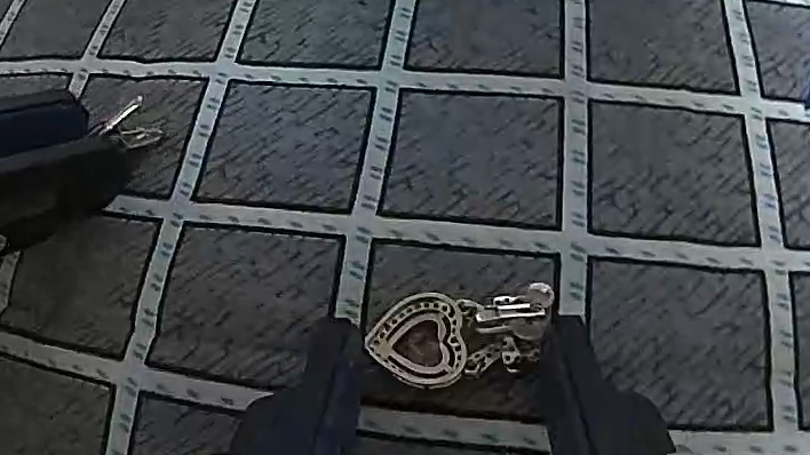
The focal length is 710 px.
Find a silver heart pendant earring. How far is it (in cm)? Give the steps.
Pixel: (455, 340)
Edges: (456, 297), (463, 379)
Size in the image = sqrt((463 - 456)**2 + (379 - 297)**2) = 82 px
Physical size ~ 1.6 cm
Distance = focal length * physical size / size in the image = 710 * 1.6 / 82 = 13.9 cm
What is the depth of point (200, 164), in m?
0.156
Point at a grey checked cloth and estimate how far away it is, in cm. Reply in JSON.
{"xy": [466, 117], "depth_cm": 15.8}
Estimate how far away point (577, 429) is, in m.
0.089
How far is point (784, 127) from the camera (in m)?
0.152
